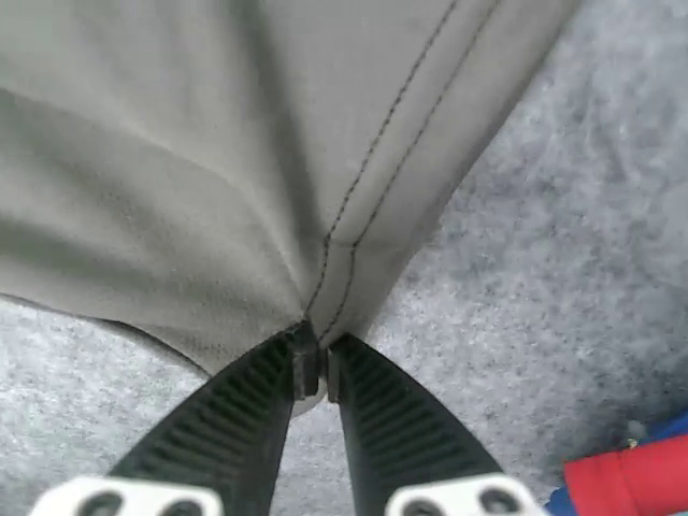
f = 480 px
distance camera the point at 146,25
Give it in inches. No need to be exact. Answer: Estimated at 4 in.
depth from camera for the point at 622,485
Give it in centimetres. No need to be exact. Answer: Depth: 14 cm.
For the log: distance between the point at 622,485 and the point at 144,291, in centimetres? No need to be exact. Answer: Estimated: 15 cm.
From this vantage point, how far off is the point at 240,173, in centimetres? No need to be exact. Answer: Approximately 13 cm.
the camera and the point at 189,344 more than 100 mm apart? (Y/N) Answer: Y
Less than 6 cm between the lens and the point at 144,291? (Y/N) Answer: N
